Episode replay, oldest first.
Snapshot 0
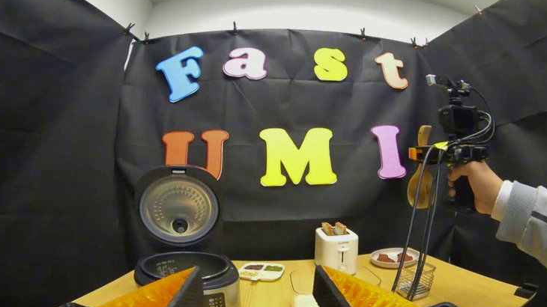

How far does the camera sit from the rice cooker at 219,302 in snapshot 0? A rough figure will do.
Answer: 34 cm
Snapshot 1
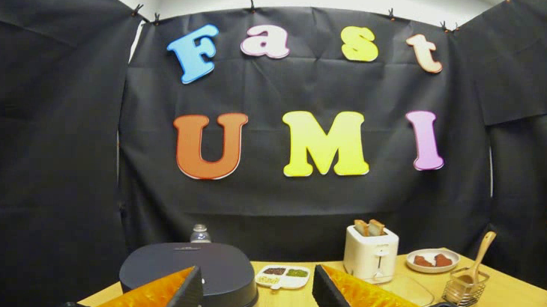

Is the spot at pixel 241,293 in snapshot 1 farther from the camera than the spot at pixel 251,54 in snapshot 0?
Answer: No
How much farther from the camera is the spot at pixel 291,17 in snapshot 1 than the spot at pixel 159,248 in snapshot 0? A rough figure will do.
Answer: 48 cm
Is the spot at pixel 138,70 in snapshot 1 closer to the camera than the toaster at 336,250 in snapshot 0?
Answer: No
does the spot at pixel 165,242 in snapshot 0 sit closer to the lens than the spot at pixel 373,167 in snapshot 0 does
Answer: Yes
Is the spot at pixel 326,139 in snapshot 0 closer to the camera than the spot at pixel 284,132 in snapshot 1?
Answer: No
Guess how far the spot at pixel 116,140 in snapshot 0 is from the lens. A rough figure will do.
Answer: 95 cm
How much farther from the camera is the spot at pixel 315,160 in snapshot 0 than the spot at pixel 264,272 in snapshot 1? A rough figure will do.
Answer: 37 cm
